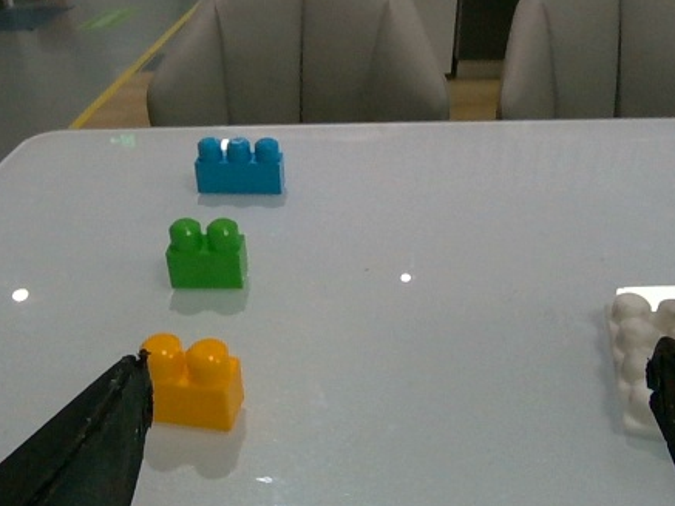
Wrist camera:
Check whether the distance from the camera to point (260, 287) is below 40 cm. No.
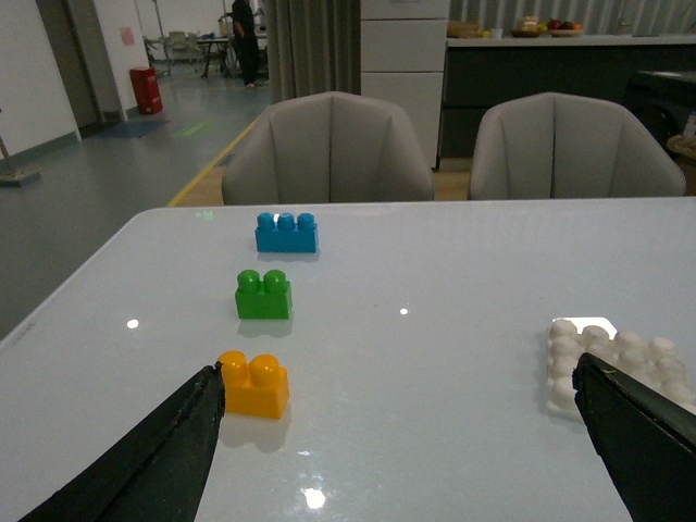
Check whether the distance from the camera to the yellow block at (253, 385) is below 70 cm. Yes.
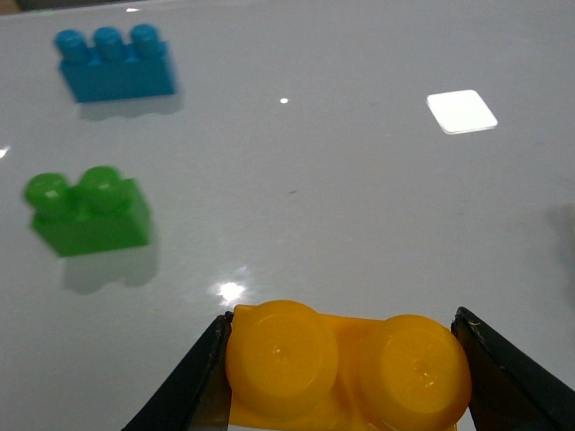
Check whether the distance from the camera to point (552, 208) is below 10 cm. No.
